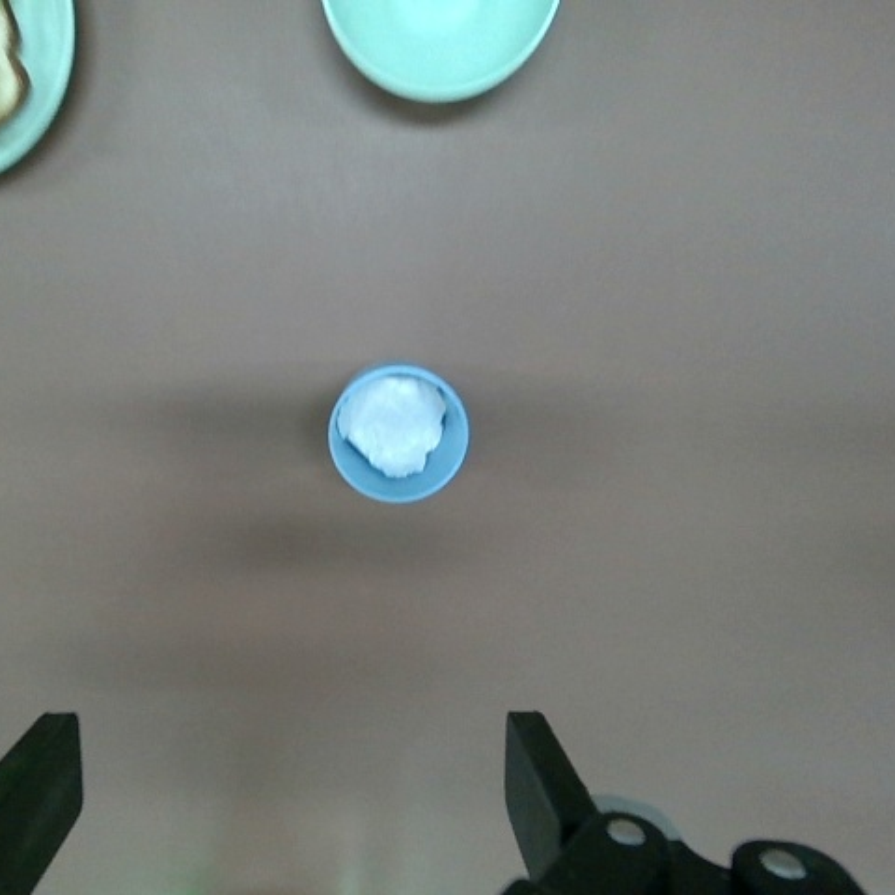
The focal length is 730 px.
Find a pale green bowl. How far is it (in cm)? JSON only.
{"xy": [433, 51], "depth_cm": 43.7}
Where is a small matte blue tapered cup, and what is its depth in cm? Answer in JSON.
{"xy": [444, 461], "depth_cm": 45.6}
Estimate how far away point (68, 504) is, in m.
0.530
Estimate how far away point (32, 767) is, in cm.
12.7
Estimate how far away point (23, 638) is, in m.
0.560
